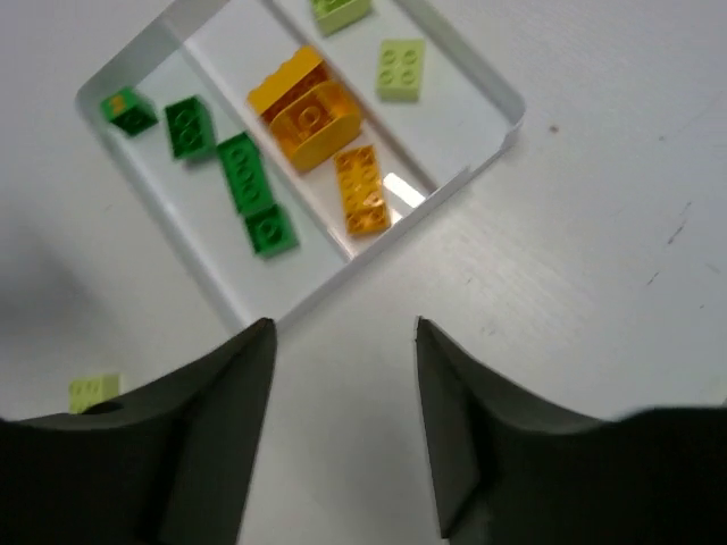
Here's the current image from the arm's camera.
- Would shifting the small lego at pixel <127, 110> to the left, in the camera's view, reduce its clearance from the orange lego at pixel <357, 169>?
- No.
- If I tell a helper to swap the small lego at pixel <127, 110> with the orange lego at pixel <357, 169>, in which direction would they carry the orange lego at pixel <357, 169> across the image, left or right?
- Left.
